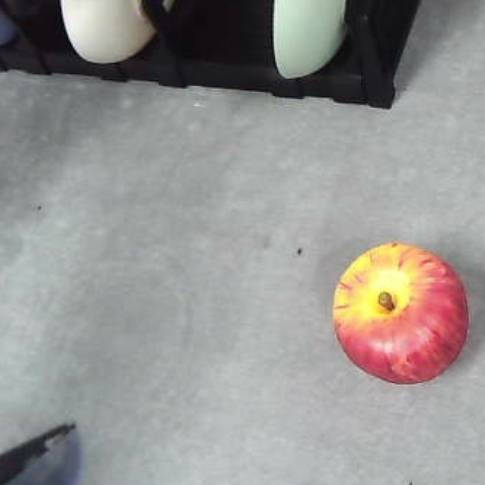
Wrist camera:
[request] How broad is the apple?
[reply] The apple: about 7.0 cm.
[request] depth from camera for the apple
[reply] Somewhere near 33.2 cm.
